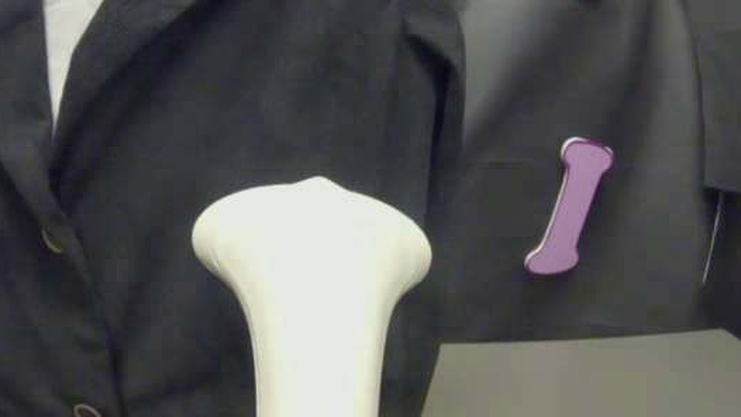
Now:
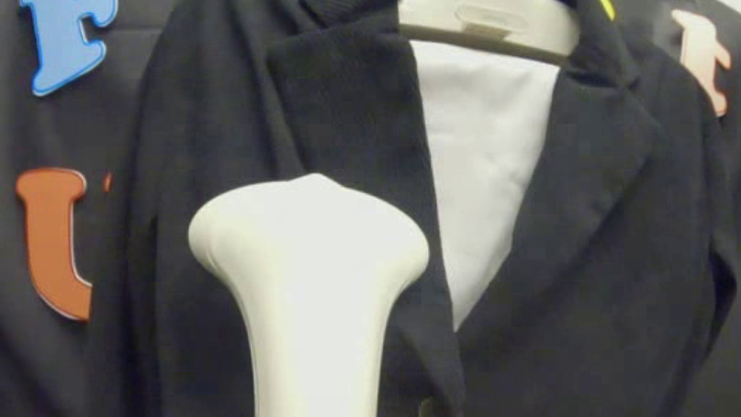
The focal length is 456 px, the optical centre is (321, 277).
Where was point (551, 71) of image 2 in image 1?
out of view
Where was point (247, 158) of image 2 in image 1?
out of view
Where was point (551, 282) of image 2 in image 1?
[117, 88]
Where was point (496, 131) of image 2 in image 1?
out of view
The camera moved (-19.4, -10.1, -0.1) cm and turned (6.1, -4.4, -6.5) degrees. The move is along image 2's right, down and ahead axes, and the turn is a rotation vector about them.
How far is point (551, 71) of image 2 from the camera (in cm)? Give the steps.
In image 1: out of view, so can't triangulate
Depth by eye ≈ 21.8 cm
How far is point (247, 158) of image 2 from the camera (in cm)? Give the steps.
In image 1: out of view, so can't triangulate
Depth by eye ≈ 22.2 cm
